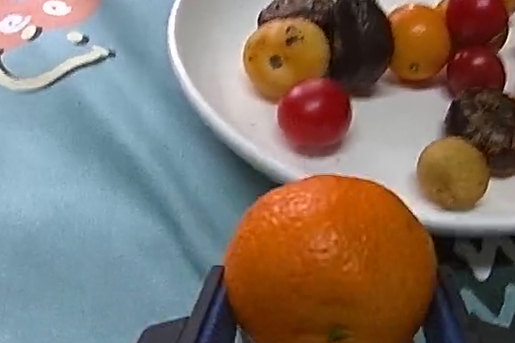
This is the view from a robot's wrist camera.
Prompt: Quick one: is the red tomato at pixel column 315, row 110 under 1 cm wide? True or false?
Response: false

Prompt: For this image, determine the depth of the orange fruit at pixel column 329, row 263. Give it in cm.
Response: 9.9 cm

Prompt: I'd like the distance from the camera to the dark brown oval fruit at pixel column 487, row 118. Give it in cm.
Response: 22.4 cm

